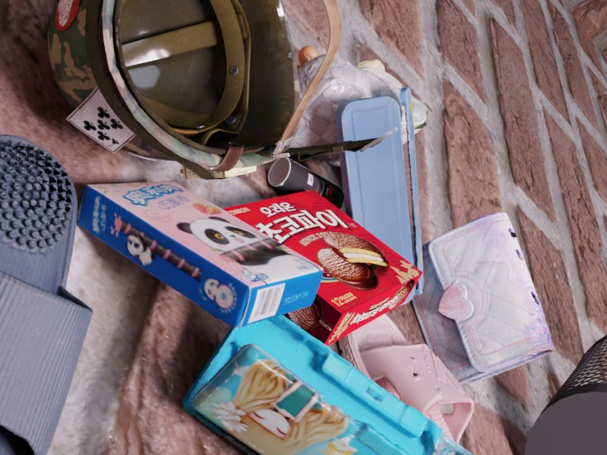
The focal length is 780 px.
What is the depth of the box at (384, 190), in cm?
76.6
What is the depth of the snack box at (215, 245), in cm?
54.1
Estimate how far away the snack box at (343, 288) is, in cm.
66.5
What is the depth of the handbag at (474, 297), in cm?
83.3
